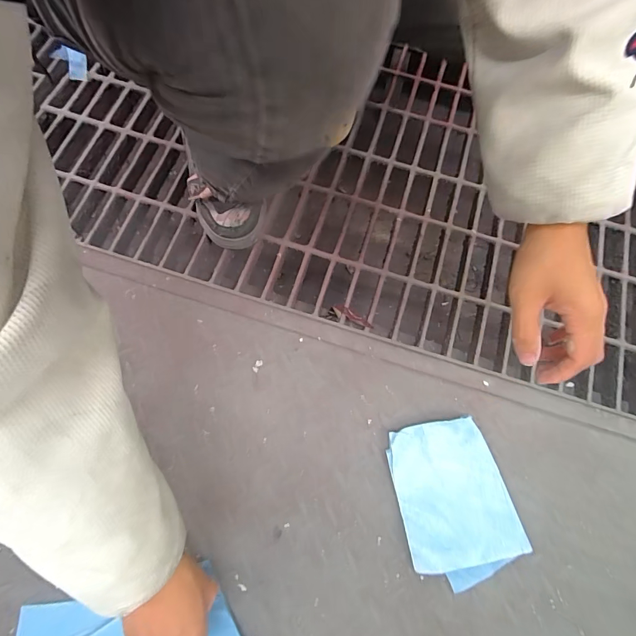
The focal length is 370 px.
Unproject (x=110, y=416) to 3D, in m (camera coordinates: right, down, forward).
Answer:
(-0.150, 0.071, 0.269)

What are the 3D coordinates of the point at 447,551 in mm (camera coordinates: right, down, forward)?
(153, 277, 443)

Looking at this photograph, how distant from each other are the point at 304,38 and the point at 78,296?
0.196 metres

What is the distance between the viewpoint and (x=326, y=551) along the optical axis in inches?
17.83

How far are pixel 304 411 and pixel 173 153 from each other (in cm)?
49.5

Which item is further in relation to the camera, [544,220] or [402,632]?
[402,632]

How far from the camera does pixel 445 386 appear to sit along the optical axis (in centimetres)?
52.8

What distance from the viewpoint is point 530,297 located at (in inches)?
12.42

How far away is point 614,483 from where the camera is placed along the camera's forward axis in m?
0.497

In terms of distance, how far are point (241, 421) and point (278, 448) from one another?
60 mm

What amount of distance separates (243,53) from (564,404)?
0.578 meters

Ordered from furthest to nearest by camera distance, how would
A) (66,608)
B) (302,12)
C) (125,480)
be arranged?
(66,608)
(125,480)
(302,12)

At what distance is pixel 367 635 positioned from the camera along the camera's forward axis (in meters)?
0.427

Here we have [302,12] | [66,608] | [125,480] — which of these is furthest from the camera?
[66,608]

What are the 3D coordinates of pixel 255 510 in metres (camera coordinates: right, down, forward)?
(-0.077, 0.238, 0.461)

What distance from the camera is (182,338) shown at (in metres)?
0.533

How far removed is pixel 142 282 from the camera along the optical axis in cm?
55.6

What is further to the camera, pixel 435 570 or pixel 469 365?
pixel 469 365

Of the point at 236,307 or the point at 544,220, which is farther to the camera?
the point at 236,307

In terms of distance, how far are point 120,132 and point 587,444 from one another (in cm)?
87.0

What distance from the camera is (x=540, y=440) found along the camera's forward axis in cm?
50.8

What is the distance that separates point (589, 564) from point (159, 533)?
1.647 ft

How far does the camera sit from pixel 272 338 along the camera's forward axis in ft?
1.764
